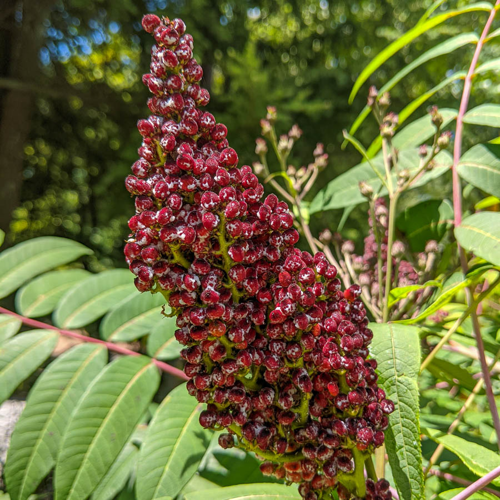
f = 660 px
Guess how far the green stem @ (389,252) is from the lens. approximately 31.1 centimeters
Estimate the true distance between the green leaflet @ (365,173) and the green stem @ (389,252). approximately 6.8 centimeters
What is the distance between the camera and the green leaflet @ (365,173)? approximately 36.3 centimeters
